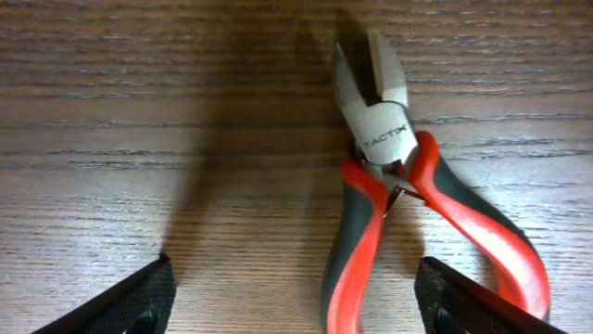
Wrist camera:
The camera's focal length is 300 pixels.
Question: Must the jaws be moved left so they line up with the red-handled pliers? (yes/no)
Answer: no

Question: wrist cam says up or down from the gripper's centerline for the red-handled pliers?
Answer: up

